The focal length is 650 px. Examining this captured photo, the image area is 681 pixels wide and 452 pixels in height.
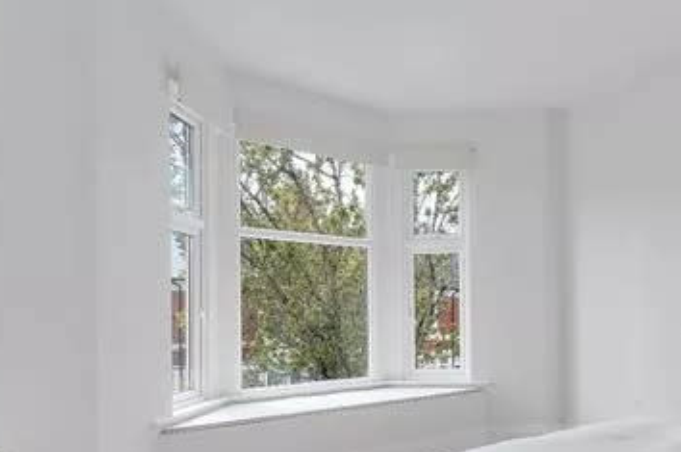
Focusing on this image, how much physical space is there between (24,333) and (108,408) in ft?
1.54

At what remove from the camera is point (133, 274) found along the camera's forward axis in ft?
10.3

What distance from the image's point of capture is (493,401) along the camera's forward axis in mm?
4484

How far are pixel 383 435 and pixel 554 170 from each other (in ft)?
7.34

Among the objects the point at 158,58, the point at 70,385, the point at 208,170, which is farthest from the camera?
the point at 208,170

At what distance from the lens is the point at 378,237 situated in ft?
15.9

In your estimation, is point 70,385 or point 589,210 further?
point 589,210

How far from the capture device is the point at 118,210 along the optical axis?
3051mm

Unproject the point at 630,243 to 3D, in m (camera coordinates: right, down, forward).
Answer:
(1.89, 0.11, 4.00)

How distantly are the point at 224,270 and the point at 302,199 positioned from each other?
32.2 inches

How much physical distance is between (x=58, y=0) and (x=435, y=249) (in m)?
2.82

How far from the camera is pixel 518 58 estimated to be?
3.90 meters

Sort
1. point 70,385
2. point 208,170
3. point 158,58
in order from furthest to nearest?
point 208,170, point 158,58, point 70,385

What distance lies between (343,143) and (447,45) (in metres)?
1.17

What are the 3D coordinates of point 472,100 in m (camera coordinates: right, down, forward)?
(0.96, -0.87, 4.65)

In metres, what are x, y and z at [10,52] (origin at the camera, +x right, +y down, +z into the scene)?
(-1.19, -0.62, 2.76)

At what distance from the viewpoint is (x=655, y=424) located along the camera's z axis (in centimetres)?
223

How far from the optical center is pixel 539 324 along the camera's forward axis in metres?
4.45

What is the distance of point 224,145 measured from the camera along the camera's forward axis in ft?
13.9

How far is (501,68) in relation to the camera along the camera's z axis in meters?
4.05

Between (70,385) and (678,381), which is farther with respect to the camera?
(678,381)

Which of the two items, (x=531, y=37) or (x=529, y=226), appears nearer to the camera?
(x=531, y=37)

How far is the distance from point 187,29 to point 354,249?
1808 millimetres
